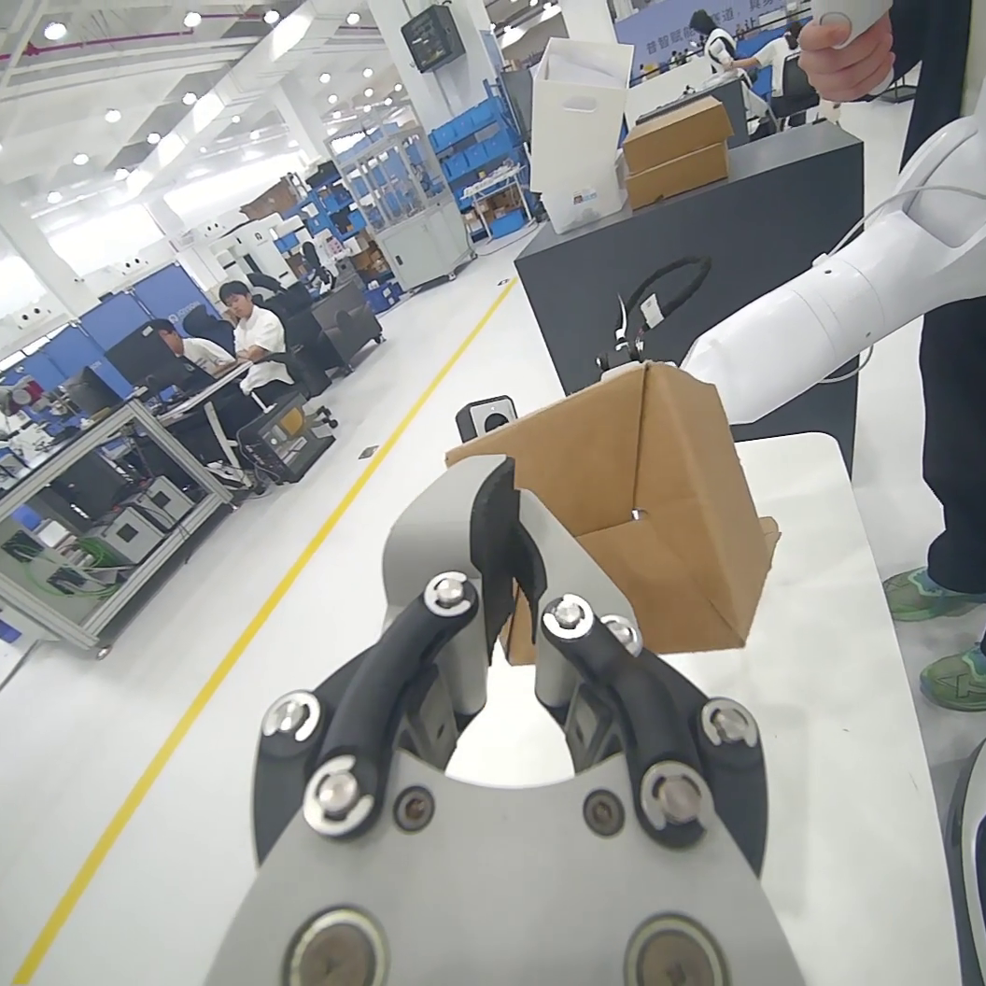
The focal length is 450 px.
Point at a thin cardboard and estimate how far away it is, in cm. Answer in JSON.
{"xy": [632, 460], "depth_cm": 12.8}
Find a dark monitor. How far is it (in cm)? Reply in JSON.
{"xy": [85, 388], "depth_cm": 270.3}
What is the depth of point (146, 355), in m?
2.544
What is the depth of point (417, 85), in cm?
543.1
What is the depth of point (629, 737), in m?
0.067
